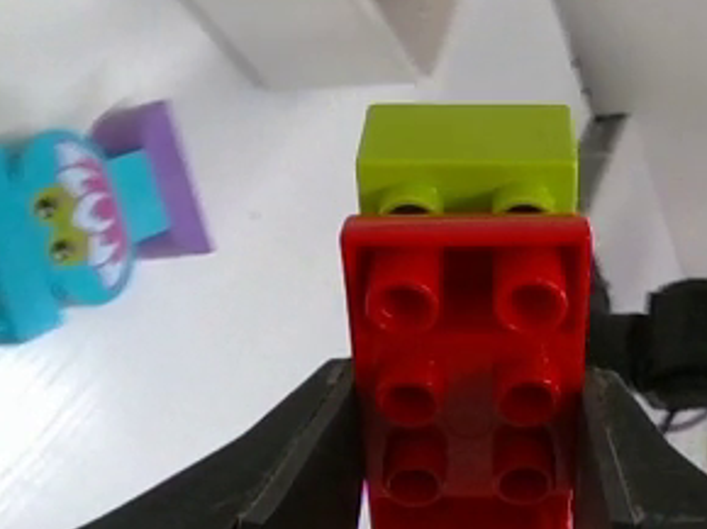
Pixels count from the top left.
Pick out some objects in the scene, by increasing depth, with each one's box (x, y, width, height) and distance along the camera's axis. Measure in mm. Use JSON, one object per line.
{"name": "green toy block", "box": [356, 105, 222, 110], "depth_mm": 134}
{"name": "purple toy block", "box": [90, 100, 125, 158], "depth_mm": 365}

